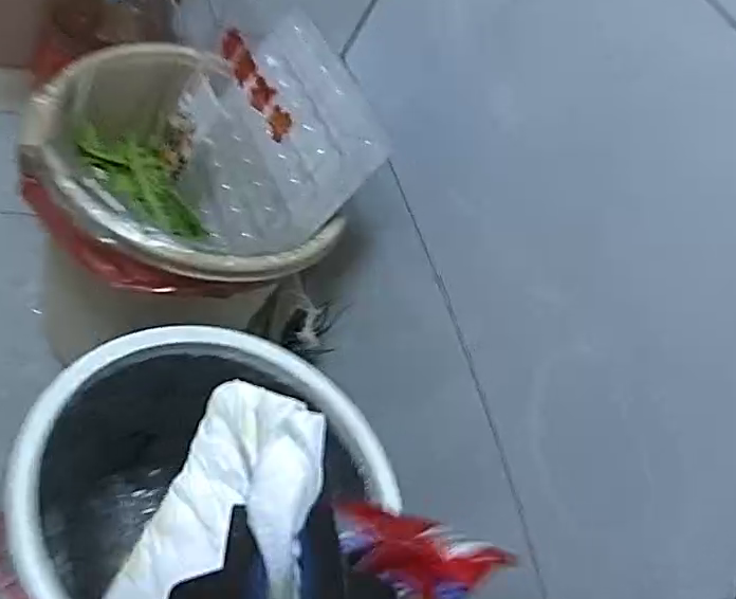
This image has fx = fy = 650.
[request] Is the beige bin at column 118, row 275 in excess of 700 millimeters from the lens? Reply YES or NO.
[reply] NO.
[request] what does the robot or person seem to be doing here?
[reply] It looks like trash is being dropped into or picked out of a bin with a gripper.
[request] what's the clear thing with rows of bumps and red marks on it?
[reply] It looks like a clear molded plastic tray or package with red printing on it.
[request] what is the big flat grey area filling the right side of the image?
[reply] It's a grey tiled floor.
